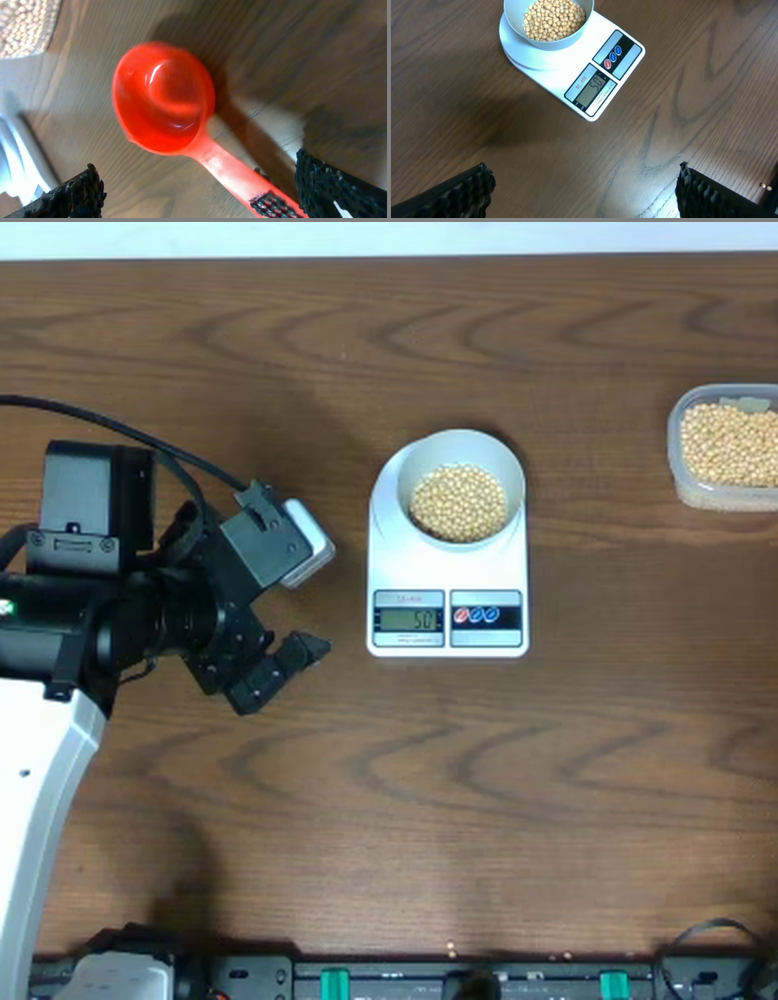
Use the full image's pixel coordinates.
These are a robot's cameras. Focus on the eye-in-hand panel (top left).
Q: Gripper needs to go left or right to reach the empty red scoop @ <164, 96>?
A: Left
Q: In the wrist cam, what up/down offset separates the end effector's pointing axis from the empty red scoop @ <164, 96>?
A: 2.2 cm up
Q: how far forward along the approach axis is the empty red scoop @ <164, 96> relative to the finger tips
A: About 5.6 cm
